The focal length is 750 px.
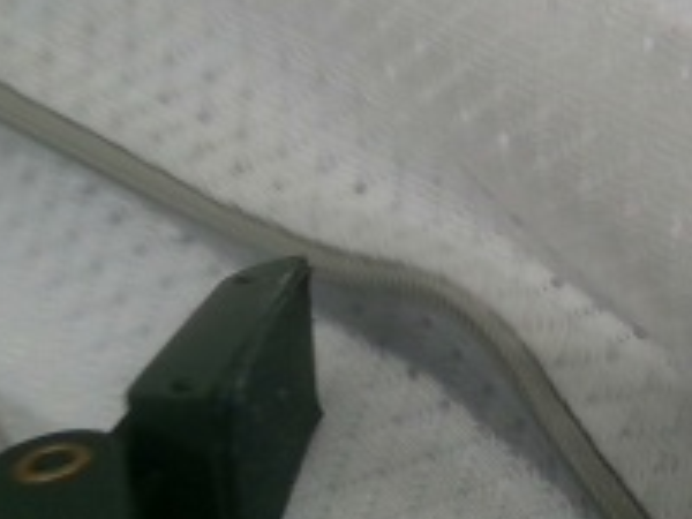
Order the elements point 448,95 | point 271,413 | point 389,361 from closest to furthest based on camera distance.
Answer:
point 271,413, point 389,361, point 448,95

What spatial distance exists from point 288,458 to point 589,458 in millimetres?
36

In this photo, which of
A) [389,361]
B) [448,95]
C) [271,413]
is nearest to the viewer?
[271,413]

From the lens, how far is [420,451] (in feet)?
0.30

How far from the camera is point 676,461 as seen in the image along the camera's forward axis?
86mm

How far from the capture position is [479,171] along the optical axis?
114 millimetres

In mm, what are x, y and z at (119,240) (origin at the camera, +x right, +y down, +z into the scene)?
(-31, -3, 114)

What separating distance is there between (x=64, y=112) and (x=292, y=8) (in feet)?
0.13

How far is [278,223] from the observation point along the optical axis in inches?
4.46

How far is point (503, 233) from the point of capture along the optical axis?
4.22 inches

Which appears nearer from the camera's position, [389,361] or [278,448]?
[278,448]

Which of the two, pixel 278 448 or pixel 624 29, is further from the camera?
pixel 624 29

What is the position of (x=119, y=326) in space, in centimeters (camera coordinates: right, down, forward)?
(-2.9, 0.9, 10.7)

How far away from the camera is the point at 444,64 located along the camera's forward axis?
0.12m

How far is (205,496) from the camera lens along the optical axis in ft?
0.22

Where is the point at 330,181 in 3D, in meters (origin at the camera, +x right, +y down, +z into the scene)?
(-0.002, -0.012, 0.117)

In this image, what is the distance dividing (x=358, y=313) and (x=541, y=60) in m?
0.05

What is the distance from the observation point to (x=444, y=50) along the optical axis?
0.410ft

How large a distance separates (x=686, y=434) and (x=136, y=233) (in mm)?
80

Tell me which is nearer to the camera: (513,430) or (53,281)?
(513,430)

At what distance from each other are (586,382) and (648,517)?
1.8 centimetres

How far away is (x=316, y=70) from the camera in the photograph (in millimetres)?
129

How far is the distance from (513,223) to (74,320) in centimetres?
6.2
